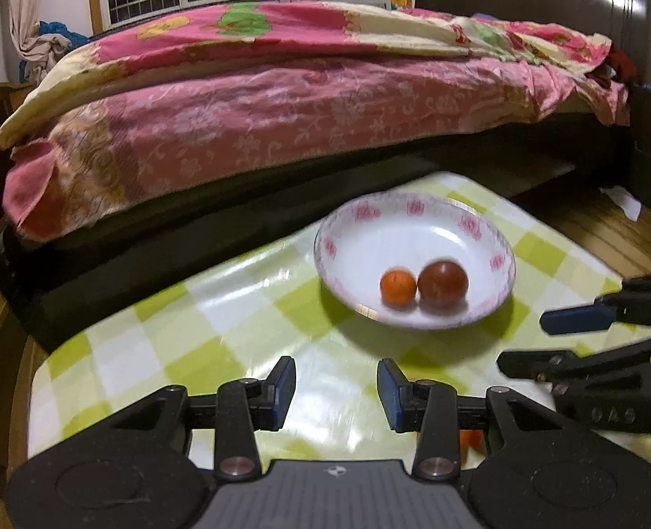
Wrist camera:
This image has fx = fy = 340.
(1) How far back is the point at (587, 299) relative to the point at (506, 475), as seen by the camera? Tell me briefly.
Solution: Around 21.3 centimeters deeper.
(2) Tell me the distance from the camera to the point at (257, 101). Tell me briefly.
Solution: Looks like 30.1 centimeters.
(3) How far from the camera would you say the point at (561, 78) is? Tell me briefly.
Solution: Its depth is about 50.7 centimeters.
(4) Tell me how far into the scene the point at (272, 249) sits, measured from the camera. Tell me briefly.
Solution: The camera is 33.2 centimeters from the point at (272, 249).
(5) If I'm looking through this camera, how far away is the point at (505, 89)? Tell me briefly.
Solution: About 44.3 centimeters.
